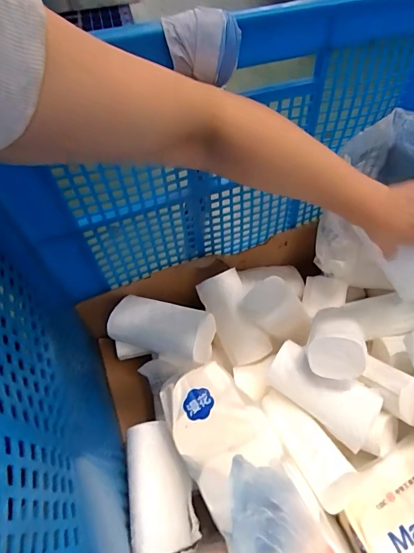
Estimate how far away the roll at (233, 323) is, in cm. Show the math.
Edge pixels: (212, 277), (255, 362)
Real size ≈ 13.4 cm
Size in the image = √((255 − 212)² + (362 − 277)²) = 95 px
Focal length ≈ 370 px
Depth = focal length × real size / size in the image = 370 × 13.4 / 95 = 52.2 cm
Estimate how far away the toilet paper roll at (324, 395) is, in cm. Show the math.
Edge pixels: (270, 364), (371, 427)
Real size ≈ 14.6 cm
Size in the image = √((371 − 270)² + (427 − 364)²) = 119 px
Depth = focal length × real size / size in the image = 370 × 14.6 / 119 = 45.4 cm
